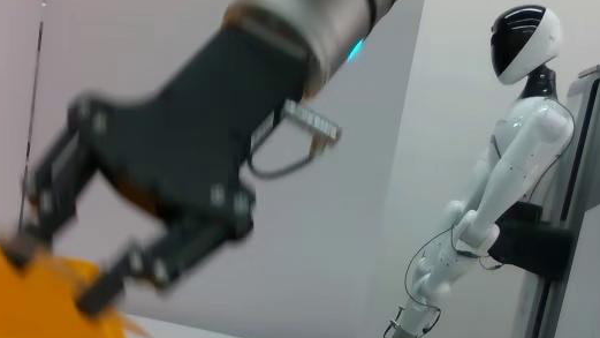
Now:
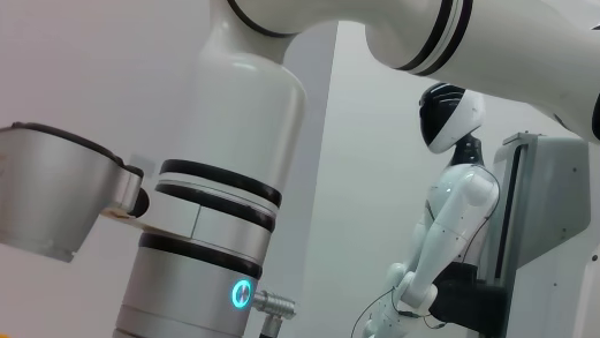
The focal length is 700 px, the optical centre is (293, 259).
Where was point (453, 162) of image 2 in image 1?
[524, 94]
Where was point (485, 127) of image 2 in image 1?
[560, 58]
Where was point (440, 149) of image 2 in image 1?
[511, 80]
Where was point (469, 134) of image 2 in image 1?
[543, 65]
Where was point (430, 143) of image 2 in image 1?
[500, 74]
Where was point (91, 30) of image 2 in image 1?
out of view
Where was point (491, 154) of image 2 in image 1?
[565, 87]
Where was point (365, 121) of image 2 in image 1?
[429, 49]
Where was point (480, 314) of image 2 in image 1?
[542, 256]
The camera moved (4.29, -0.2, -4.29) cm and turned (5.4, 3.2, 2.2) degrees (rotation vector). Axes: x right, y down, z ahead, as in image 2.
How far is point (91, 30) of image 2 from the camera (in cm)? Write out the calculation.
In image 1: out of view, so can't triangulate
Estimated depth ≈ 78.8 cm
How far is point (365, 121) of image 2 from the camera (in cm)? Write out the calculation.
In image 1: (429, 49)
Lens distortion: small
With the camera's turn undone = (429, 49) rotated by (-5.4, -3.2, -2.2) degrees = (379, 117)
Disparity in x = 379 - 365 = 14 px
Pixels from centre = 379 - 293 = 86 px
Depth = (focal length × move right - pixels from centre × move ahead) / disparity = (700 × 4.29 - 86 × (-4.29)) / 14 = (3003 - (-368.94)) / 14 = 3371.94 / 14 = 240.9 cm
